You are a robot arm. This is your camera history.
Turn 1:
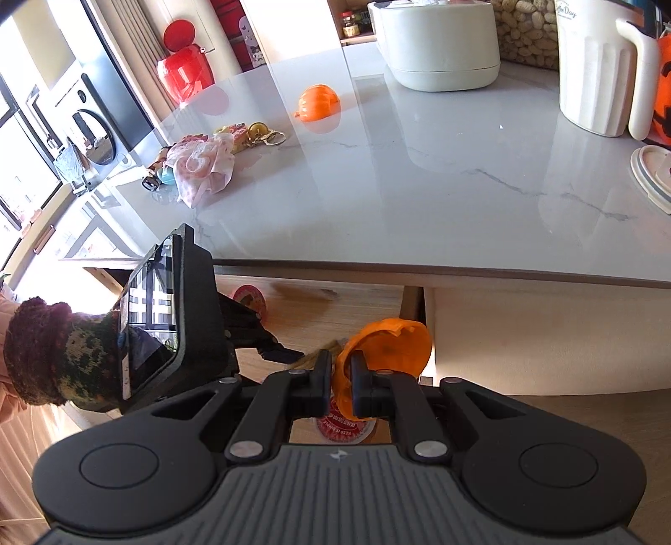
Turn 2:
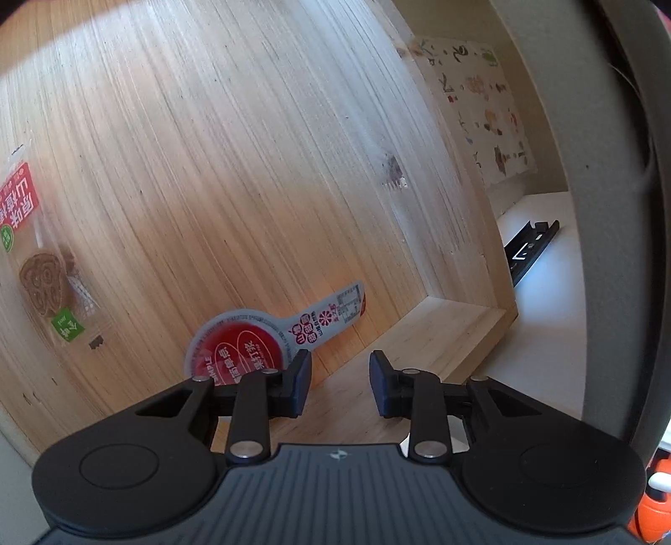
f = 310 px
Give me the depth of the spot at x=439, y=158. 13.0 cm from the camera.
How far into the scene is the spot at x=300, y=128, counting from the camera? 14.2 cm, roughly.
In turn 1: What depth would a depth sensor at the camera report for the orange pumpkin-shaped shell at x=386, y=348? About 13.1 cm.
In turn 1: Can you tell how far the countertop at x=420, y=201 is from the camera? Estimated at 16.3 cm.
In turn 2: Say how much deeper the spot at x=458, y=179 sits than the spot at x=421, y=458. That's about 7.7 cm.
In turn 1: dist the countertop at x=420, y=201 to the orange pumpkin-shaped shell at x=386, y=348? Estimated: 8.3 cm.
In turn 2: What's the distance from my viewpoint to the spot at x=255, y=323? Close to 14.2 cm.
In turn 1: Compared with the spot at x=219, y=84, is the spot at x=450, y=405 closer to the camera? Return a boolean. True
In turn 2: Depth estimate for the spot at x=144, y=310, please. About 11.9 cm from the camera.
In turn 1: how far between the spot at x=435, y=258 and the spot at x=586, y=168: Estimated: 13.2 cm.
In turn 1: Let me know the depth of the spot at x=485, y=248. Approximately 13.6 cm.
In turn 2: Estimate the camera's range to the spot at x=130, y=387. Approximately 11.7 cm.
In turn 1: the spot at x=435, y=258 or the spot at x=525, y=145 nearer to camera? Closer: the spot at x=435, y=258
